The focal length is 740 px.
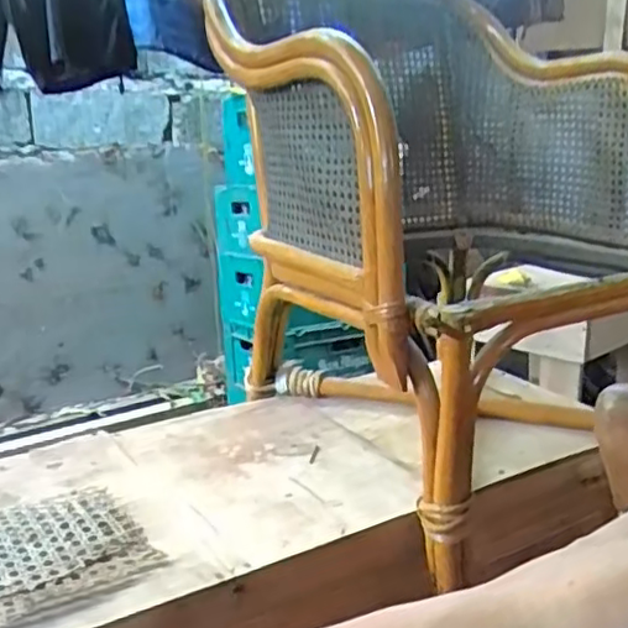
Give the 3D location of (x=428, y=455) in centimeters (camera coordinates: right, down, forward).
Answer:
(12.2, 15.1, 78.0)

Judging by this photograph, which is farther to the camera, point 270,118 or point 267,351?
point 267,351

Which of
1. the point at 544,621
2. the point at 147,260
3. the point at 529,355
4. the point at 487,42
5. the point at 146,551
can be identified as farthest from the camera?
the point at 147,260

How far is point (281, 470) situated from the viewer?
89.8 centimetres

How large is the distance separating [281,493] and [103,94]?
1.560 meters

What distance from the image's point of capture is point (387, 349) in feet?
2.454

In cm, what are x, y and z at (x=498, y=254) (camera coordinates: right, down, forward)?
(31.3, -10.1, 123.9)

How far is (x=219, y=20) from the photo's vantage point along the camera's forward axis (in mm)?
1037

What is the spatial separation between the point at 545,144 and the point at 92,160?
132.2cm

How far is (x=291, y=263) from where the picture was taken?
0.944m

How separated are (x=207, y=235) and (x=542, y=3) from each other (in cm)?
119.0

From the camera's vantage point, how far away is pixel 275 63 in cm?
86.7

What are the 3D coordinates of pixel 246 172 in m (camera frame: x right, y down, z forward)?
(-0.186, -0.393, 2.072)

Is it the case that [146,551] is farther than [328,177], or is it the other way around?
[328,177]

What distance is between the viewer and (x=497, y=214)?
121.5 centimetres

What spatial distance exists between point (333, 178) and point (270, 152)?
0.566 ft

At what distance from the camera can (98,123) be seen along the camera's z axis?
7.174 feet

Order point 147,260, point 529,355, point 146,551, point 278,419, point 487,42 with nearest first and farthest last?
point 146,551 → point 278,419 → point 487,42 → point 529,355 → point 147,260

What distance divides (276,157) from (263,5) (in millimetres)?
302

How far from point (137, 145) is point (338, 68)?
154.2 centimetres

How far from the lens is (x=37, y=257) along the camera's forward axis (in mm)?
1998

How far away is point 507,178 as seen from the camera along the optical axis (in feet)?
3.961

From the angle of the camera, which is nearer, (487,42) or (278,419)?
(278,419)
